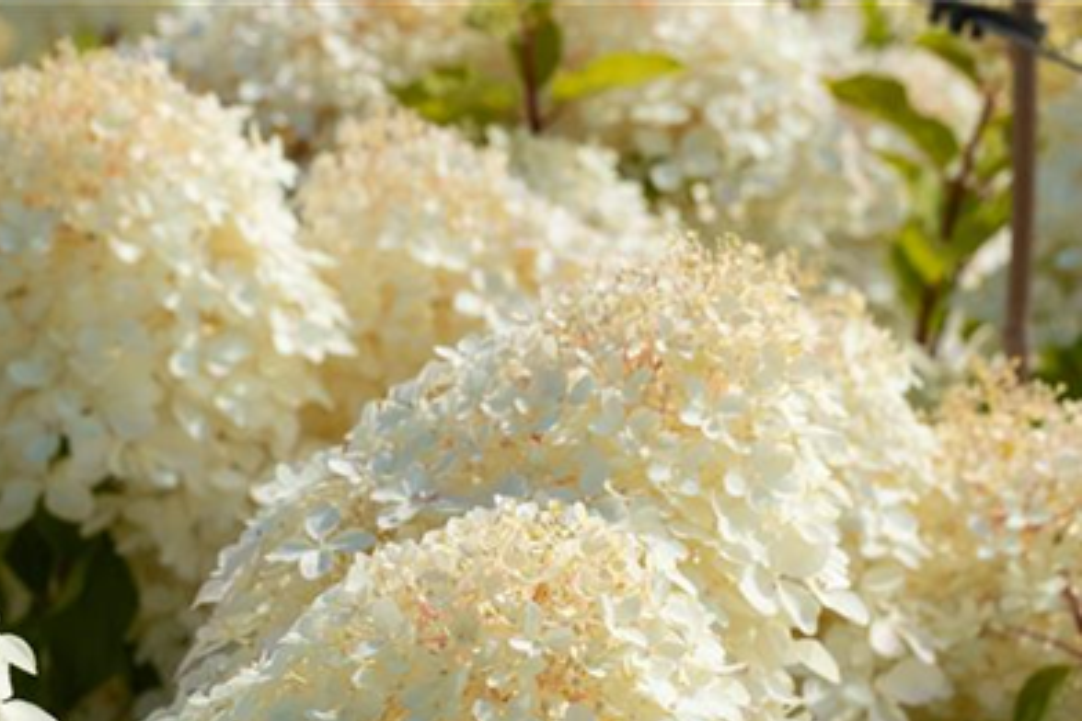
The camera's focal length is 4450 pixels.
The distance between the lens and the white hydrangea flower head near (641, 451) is 114.7 centimeters.
